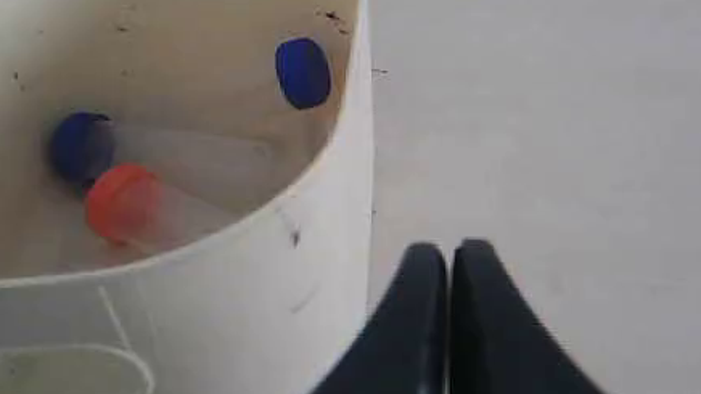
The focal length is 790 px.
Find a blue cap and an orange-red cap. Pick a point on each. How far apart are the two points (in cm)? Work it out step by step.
Blue cap: pixel (79, 147), depth ≈ 39.0 cm
Orange-red cap: pixel (122, 201), depth ≈ 36.0 cm
Offset in the image plane ≈ 4.0 cm
Depth offset = 39.0 - 36.0 = 3.0 cm
Straight-line distance = √(offset in the image plane² + depth offset²) = √(4.0² + 3.0²) = 5.0 cm
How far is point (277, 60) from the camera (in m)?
0.394
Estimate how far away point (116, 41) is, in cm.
40.9
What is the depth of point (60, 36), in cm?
38.8
